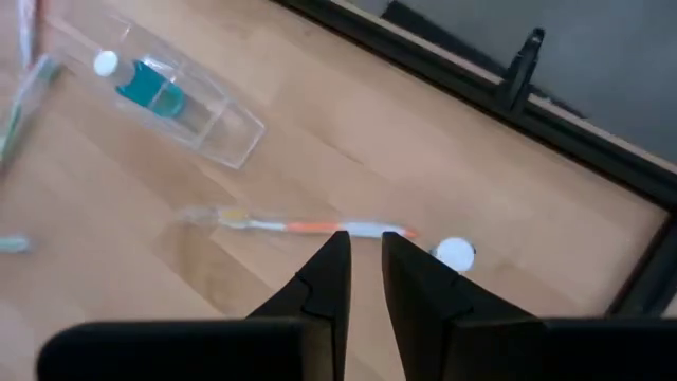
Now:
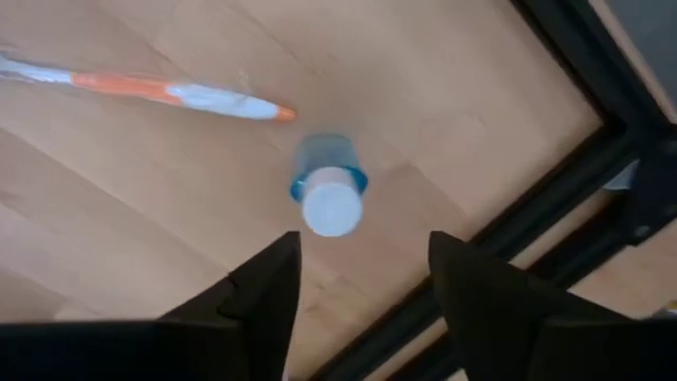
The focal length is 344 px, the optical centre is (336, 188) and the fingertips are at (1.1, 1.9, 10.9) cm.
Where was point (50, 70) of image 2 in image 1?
[271, 223]
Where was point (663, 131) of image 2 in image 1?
out of view
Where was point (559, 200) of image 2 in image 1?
[661, 276]
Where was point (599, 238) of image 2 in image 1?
out of view
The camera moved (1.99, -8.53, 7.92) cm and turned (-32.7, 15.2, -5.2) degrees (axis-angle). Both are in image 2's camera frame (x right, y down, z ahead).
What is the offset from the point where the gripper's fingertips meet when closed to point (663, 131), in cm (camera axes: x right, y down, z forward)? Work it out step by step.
Match in image 1: out of view, so can't triangulate
Estimated depth ≈ 20.2 cm
Right of the camera ≈ 19.4 cm
Down from the camera ≈ -3.4 cm
From the fingertips = (right, down, depth) - fingertips = (19.4, -3.4, 20.2) - (1.1, 1.9, 10.9) = (18.3, -5.3, 9.3) cm
Would closing now pinch that exact spot? no
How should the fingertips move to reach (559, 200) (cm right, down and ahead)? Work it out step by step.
Match in image 1: (661, 276)
Lens distortion: small
With the camera's turn undone = (661, 276) rotated by (32.7, -15.2, 5.2) degrees = (521, 96)
Shift in y = 96 - 200 = -104 px
Pixels from centre = 96 - 188 = -92 px
Depth = (focal length × move down - pixels from centre × move ahead) / shift = (344 × (-8.53) - (-92) × 7.92) / (-104) = (-2934.32 - (-728.64)) / (-104) = -2205.68 / (-104) = 21.2 cm
Right of the camera = (x - centre x) × depth / focal length = (559 - 336) × 21.2 / 344 = 13.7 cm
Down from the camera = (y - centre y) × depth / focal length = (200 - 188) × 21.2 / 344 = 0.7 cm
From the fingertips = (right, down, depth) - fingertips = (13.7, 0.7, 21.2) - (1.1, 1.9, 10.9) = (12.6, -1.2, 10.3) cm
Would closing now pinch that exact spot? no
